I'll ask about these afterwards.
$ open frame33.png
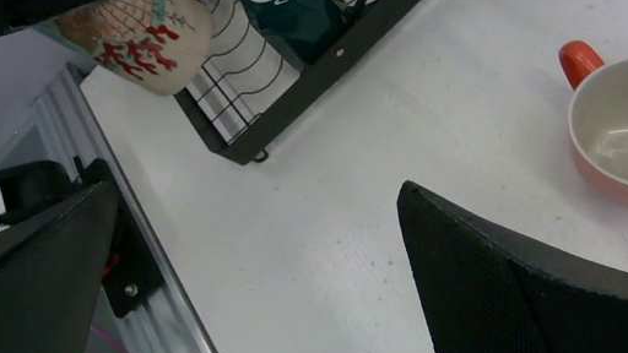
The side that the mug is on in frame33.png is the right.
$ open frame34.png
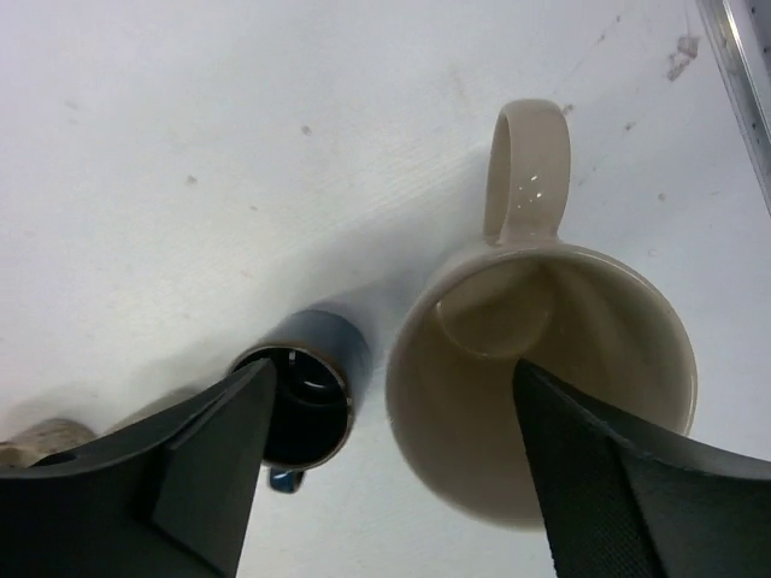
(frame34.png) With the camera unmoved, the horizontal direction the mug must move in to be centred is left.
